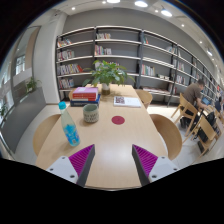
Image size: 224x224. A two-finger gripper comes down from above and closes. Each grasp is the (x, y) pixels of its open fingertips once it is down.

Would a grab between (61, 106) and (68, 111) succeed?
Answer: Yes

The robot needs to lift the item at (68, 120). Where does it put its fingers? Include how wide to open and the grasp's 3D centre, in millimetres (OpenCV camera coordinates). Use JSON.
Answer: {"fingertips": [[56, 110], [68, 110]], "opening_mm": 55, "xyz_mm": [-193, -4, 298]}

